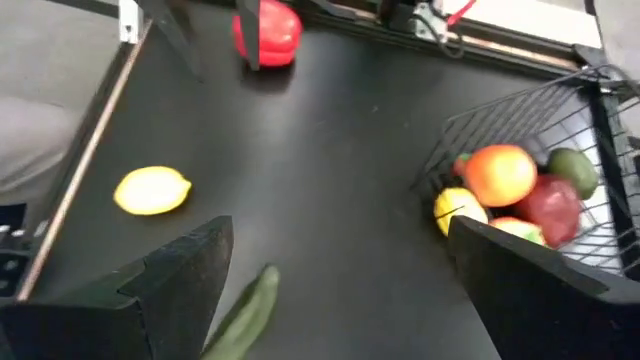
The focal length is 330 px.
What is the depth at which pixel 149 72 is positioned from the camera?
1.411 ft

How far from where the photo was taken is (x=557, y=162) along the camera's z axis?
0.439 metres

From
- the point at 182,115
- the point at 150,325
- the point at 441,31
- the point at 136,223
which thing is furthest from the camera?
the point at 441,31

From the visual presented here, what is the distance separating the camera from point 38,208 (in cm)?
35.1

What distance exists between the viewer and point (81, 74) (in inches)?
49.83

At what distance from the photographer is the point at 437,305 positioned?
38.2 cm

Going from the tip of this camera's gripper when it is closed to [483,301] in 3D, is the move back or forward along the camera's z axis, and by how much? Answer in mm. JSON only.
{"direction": "back", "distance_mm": 19}

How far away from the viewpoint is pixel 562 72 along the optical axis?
0.538 meters

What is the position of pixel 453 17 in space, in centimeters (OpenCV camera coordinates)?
(20.6, -24.5, 49.4)

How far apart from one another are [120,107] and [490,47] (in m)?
0.559

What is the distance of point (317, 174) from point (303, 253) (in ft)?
0.330

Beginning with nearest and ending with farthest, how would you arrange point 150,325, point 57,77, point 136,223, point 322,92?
point 150,325, point 136,223, point 322,92, point 57,77

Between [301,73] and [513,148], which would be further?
[301,73]

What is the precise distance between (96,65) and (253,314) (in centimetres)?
139.9

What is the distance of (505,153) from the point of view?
36.9 centimetres

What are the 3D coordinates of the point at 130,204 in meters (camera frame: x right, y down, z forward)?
(-0.188, 0.026, 0.328)

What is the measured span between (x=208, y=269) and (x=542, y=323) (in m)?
0.080

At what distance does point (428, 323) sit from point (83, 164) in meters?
0.436

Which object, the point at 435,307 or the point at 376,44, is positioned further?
the point at 376,44

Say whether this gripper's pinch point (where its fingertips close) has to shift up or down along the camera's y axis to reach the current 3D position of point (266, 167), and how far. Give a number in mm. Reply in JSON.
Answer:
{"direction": "up", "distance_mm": 33}

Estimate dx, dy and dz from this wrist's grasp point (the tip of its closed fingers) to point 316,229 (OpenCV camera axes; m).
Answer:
(-0.012, 0.041, 0.282)

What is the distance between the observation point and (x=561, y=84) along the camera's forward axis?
54.4 centimetres

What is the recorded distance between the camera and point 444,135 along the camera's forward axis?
47.1 cm

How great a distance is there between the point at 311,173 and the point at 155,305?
0.354 meters

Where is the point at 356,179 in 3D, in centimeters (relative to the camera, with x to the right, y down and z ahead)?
(5.0, 0.1, 42.3)

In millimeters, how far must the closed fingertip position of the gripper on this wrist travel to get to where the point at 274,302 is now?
249
